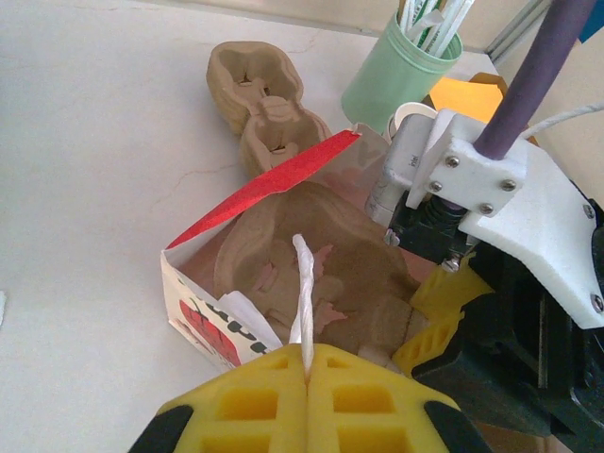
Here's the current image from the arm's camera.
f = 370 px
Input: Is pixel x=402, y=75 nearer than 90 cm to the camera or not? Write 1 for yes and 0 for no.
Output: 1
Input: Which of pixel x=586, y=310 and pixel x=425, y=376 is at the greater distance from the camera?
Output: pixel x=425, y=376
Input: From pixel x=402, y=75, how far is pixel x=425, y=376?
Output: 43.2 cm
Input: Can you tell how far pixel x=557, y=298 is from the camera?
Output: 11.2 cm
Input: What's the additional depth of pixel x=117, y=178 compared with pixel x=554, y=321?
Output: 29.2 cm
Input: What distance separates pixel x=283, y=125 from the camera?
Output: 43.7 cm
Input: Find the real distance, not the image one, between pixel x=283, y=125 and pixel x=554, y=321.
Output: 36.7 cm
